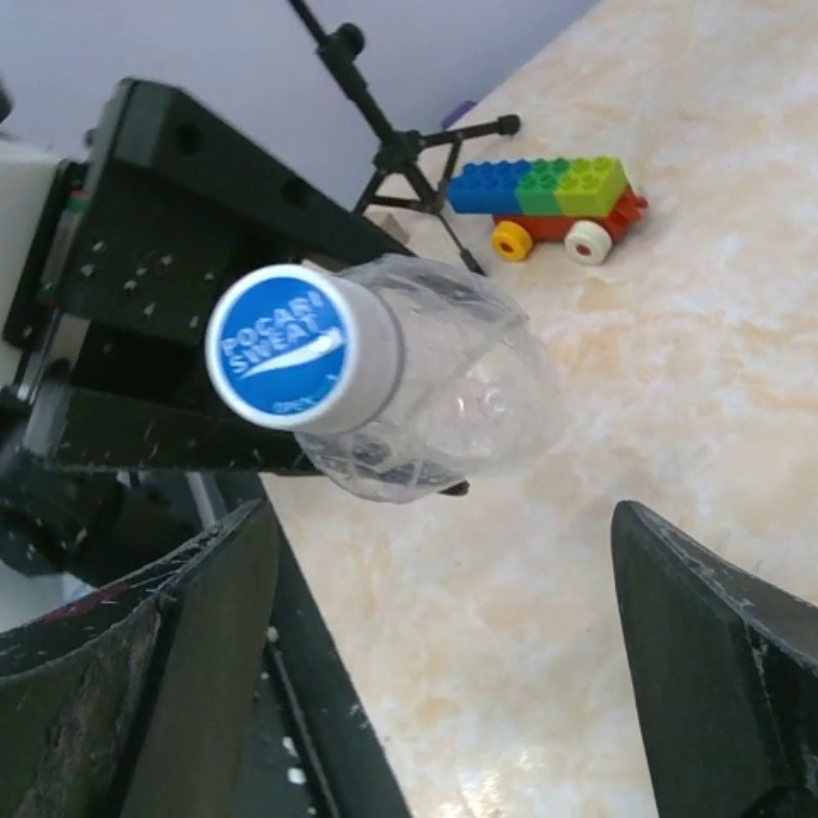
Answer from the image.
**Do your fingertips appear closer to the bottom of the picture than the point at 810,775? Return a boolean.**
False

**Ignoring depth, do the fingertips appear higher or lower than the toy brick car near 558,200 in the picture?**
Lower

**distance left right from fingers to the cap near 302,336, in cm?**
2.4 centimeters left

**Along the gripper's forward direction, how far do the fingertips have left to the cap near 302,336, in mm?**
Around 12 millimeters

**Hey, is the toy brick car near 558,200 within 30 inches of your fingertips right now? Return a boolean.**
True

